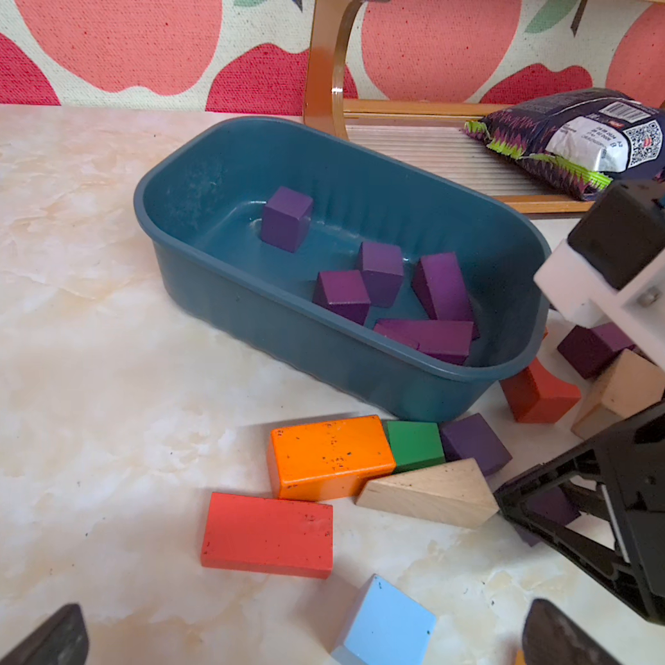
Input: The light-blue block @ (x=386, y=632) needs to end up where the green block @ (x=412, y=437) is; how far left/right, up/down and forward/back should it go by the camera's axes?
(A) 3 centimeters to the left, 6 centimeters up, 7 centimeters forward
(B) 3 centimeters to the right, 6 centimeters down, 7 centimeters forward
(C) 3 centimeters to the left, 6 centimeters down, 7 centimeters forward
(D) 3 centimeters to the right, 6 centimeters up, 7 centimeters forward
Output: D
Input: In the picture, would the red block @ (x=262, y=536) be moved right or left to get to the green block @ (x=412, y=437)?
(A) right
(B) left
Output: A
Input: To get to the orange block @ (x=322, y=456), does the light-blue block @ (x=386, y=632) need to travel up or down in the frame?
(A) up
(B) down
Output: A
